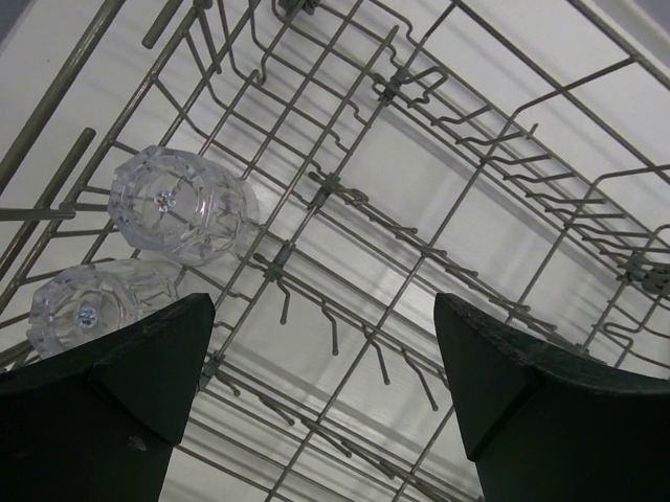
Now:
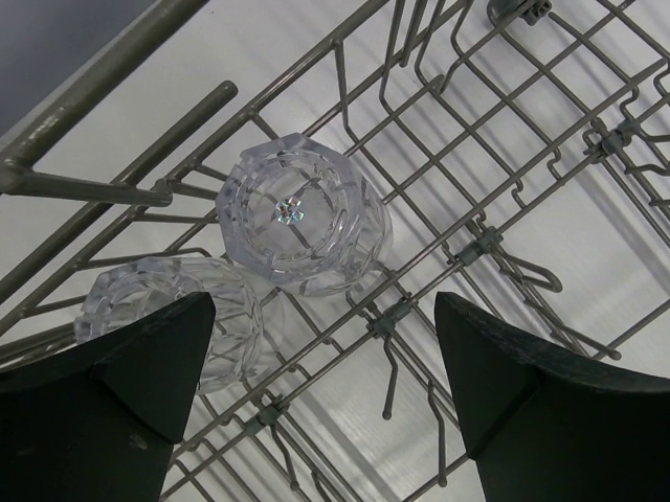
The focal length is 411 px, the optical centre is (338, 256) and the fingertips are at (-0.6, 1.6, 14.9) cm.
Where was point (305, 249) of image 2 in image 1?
[185, 224]
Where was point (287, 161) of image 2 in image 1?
[152, 167]
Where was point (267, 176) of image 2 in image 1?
[142, 182]
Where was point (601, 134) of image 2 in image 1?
[382, 84]
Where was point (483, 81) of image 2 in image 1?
[288, 66]
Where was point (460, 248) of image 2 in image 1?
[312, 196]
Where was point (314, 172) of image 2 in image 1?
[176, 169]
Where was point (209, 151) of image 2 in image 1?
[90, 174]
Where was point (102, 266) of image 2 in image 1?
[37, 280]
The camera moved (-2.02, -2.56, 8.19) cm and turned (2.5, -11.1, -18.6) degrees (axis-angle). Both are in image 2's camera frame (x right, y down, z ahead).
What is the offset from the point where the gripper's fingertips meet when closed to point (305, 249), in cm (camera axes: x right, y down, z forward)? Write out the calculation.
In image 1: (185, 224)
Lens distortion: small
Corrected for the turn = (185, 224) rotated by (-2.5, 11.1, 18.6) degrees = (284, 211)
Shift in y = 211 - 249 = -38 px
Pixels from centre = 211 - 256 = -45 px
Depth = (focal length · move down - pixels from centre · move ahead) / shift = (411 · (-2.56) - (-45) · 8.19) / (-38) = (-1052.16 - (-368.55)) / (-38) = -683.61 / (-38) = 18.0 cm
Right of the camera = (x - centre x) · depth / focal length = (305 - 338) · 18.0 / 411 = -1.4 cm
Down from the camera = (y - centre y) · depth / focal length = (249 - 256) · 18.0 / 411 = -0.3 cm
From the fingertips = (right, down, depth) - fingertips = (-1.4, -0.3, 18.0) - (-0.6, 1.6, 14.9) = (-0.8, -1.9, 3.1) cm
Between the fingers? no
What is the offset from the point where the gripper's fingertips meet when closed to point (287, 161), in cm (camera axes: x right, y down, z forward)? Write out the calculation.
In image 1: (152, 167)
Lens distortion: small, but the point shifts too little to triangulate reliably
Depth by eye ≈ 17.8 cm
Right of the camera = (x - centre x) · depth / focal length = (287 - 338) · 17.8 / 411 = -2.2 cm
Down from the camera = (y - centre y) · depth / focal length = (161 - 256) · 17.8 / 411 = -4.1 cm
From the fingertips = (right, down, depth) - fingertips = (-2.2, -4.1, 17.8) - (-0.6, 1.6, 14.9) = (-1.6, -5.7, 2.9) cm
Between the fingers? no
